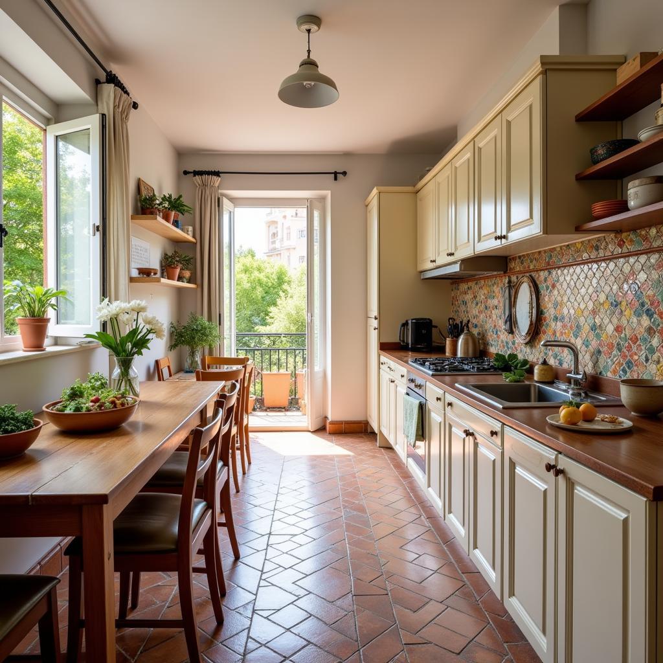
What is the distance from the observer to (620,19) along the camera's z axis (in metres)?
2.20

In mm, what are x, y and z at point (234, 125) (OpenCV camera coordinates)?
(-837, -1767, 4242)

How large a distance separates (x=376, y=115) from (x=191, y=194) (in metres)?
2.06

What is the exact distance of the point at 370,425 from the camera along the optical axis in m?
5.16

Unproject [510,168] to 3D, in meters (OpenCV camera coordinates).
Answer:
(0.91, -0.83, 2.51)

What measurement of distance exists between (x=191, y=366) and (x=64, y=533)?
357 centimetres

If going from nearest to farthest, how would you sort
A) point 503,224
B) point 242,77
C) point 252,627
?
point 252,627, point 503,224, point 242,77

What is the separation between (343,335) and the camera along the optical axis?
5137mm

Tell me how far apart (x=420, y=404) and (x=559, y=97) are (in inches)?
70.9

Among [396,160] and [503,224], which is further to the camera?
[396,160]

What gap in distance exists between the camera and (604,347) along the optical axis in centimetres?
230

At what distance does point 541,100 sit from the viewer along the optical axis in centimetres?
219

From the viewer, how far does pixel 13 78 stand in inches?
98.0

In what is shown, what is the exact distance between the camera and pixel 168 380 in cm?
398

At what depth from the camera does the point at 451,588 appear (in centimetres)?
230

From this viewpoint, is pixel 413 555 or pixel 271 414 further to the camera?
pixel 271 414

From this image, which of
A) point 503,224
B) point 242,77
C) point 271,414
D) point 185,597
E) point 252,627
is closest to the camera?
point 185,597

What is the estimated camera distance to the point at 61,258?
2.89 meters

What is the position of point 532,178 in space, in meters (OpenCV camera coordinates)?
(0.92, -0.70, 2.27)

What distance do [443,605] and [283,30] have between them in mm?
3064

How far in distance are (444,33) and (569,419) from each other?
2.34 m

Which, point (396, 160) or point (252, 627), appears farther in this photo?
point (396, 160)

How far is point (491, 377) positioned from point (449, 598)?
1.18m
